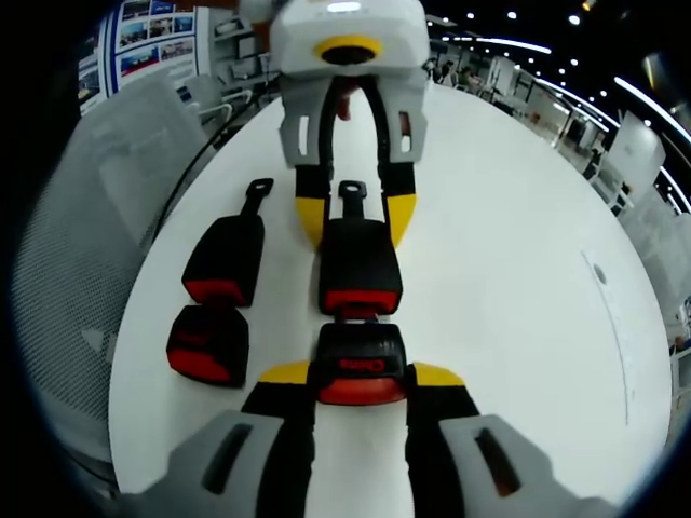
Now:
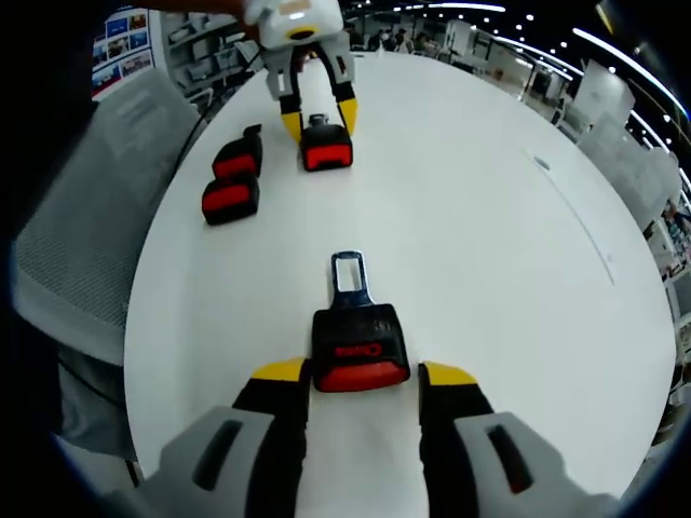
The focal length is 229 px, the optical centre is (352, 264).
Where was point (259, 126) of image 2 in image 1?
[270, 184]
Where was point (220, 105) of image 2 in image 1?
[256, 111]
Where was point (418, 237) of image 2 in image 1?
hidden
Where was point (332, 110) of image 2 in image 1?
[373, 179]
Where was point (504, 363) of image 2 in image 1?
out of view
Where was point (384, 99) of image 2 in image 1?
[440, 165]
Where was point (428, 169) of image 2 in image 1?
[488, 326]
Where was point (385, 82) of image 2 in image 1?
[439, 133]
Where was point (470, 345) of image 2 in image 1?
out of view
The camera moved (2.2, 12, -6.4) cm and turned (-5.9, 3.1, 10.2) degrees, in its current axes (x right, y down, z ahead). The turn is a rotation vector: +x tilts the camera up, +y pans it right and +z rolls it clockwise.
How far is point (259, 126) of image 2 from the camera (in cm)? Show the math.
Same point in image 1: (270, 184)
Lens distortion: too large to triangulate
Estimated depth: about 27.9 cm
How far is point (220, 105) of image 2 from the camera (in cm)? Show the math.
Same point in image 1: (256, 111)
Lens distortion: too large to triangulate
Estimated depth: about 155.1 cm
